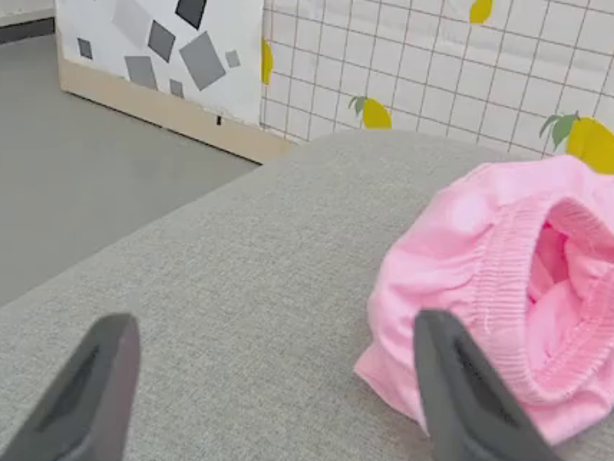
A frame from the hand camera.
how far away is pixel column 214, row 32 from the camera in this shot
Around 4.2 feet
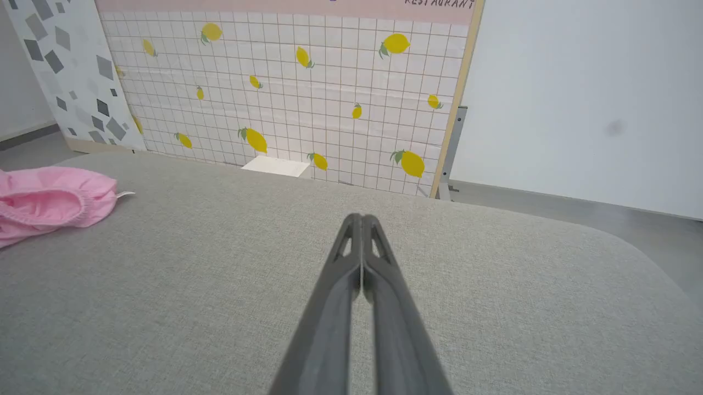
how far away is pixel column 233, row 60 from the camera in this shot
Around 2.9 feet
